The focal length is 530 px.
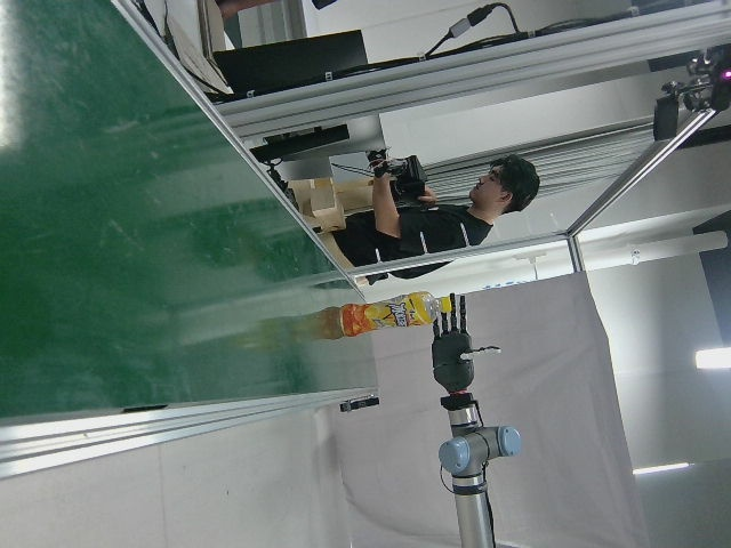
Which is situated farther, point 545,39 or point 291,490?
point 291,490

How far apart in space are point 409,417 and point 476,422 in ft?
1.309

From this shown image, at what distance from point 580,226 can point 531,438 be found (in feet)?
2.314

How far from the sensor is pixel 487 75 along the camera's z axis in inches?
28.54

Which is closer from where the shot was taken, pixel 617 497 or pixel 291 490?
pixel 291 490

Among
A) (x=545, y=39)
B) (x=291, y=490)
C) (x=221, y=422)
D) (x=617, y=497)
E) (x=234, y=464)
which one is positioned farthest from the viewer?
(x=617, y=497)

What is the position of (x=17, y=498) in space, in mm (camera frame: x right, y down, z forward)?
(-307, 197, 460)

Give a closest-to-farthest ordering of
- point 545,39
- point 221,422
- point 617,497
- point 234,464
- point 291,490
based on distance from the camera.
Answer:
point 221,422 → point 545,39 → point 234,464 → point 291,490 → point 617,497

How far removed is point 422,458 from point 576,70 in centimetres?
135.6

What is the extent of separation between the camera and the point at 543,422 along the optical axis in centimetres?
172.6

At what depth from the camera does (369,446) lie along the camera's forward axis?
69.58 inches

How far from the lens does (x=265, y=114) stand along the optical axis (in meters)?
0.729

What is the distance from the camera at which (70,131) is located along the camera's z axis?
24.3 cm

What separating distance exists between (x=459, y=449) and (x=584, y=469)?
635 millimetres

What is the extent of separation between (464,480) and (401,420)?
500 millimetres

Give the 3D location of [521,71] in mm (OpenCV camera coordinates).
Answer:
(212, -278, 723)

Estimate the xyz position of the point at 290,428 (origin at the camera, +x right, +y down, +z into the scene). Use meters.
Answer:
(-0.190, 0.384, 1.305)

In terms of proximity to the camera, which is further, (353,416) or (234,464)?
(353,416)

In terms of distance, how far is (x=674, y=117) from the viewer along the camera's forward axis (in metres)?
0.880

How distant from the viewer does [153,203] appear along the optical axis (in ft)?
1.024

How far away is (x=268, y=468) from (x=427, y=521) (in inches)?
32.26

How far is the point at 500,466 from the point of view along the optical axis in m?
1.718

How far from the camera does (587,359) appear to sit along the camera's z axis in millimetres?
1752
